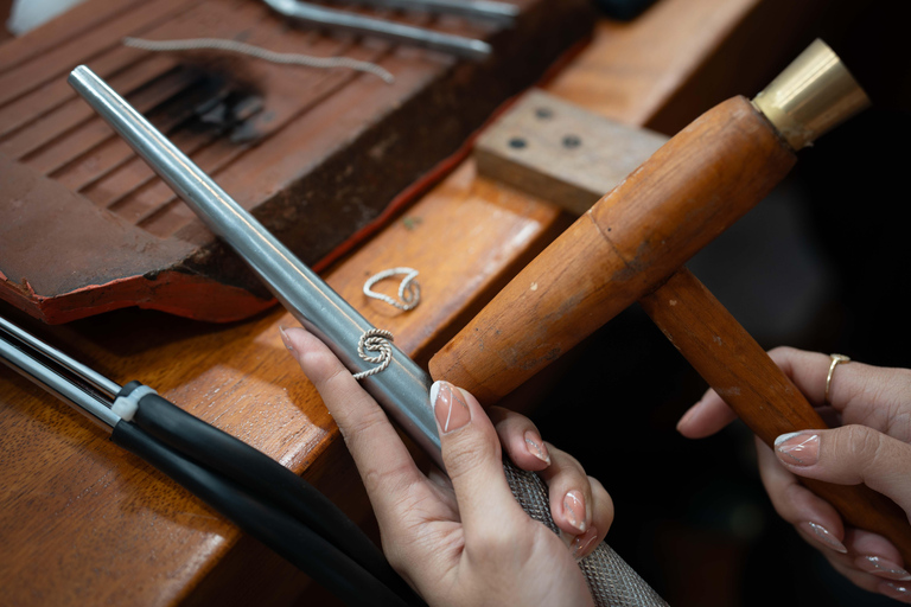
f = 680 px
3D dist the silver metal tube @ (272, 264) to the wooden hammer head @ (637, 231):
15.0 cm.
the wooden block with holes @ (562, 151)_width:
5.8 cm.
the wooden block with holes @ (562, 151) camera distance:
37.6 cm.
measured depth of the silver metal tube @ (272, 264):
28.6 cm.
